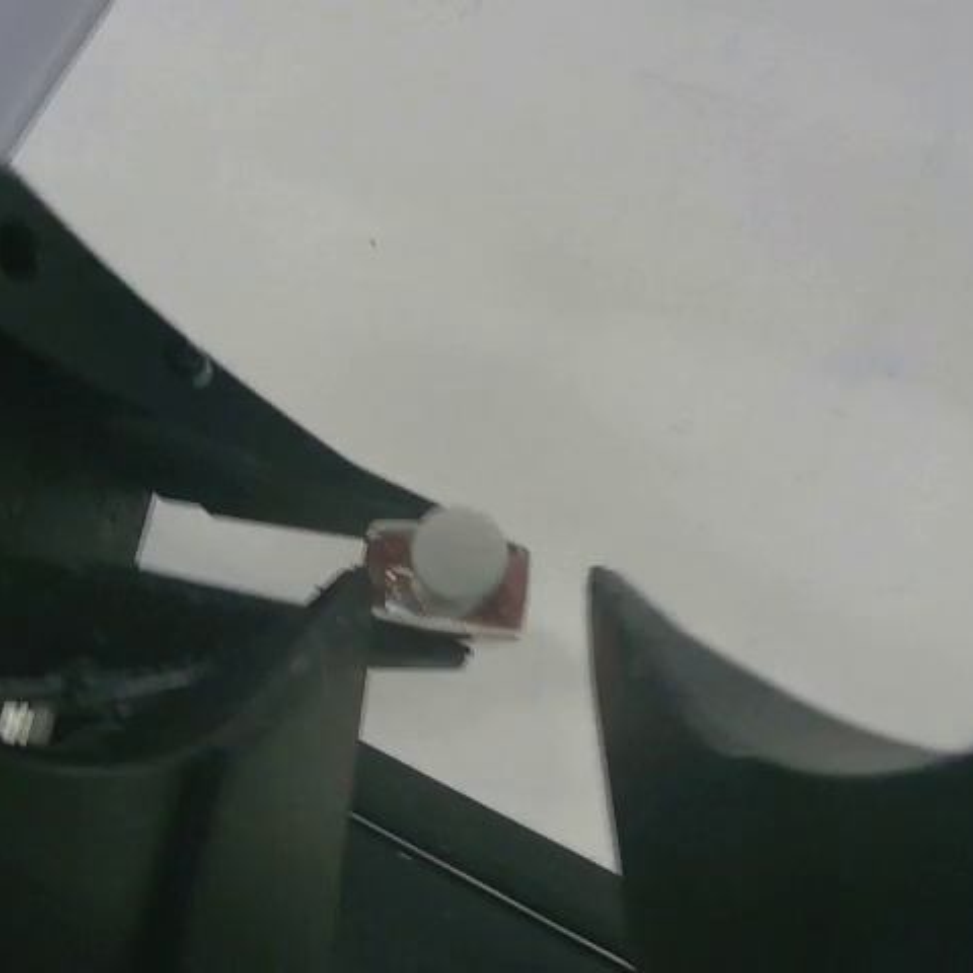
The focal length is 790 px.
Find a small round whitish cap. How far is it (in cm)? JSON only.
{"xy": [457, 546], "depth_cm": 15.7}
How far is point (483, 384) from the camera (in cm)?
46.5
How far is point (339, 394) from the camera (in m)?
0.477
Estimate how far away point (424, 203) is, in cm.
50.4
